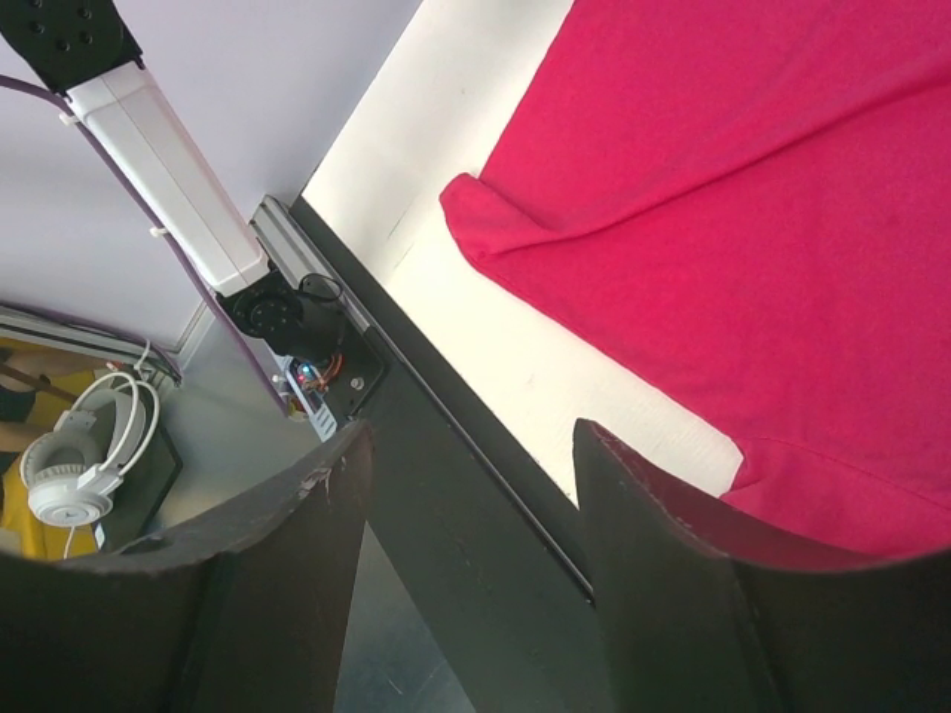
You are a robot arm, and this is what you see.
lateral move to align with the cloth at pixel (x=711, y=189):
17.4 centimetres right.
the cloth at pixel (x=711, y=189) forward offset from the fingertips along the gripper's axis:
29.1 centimetres.
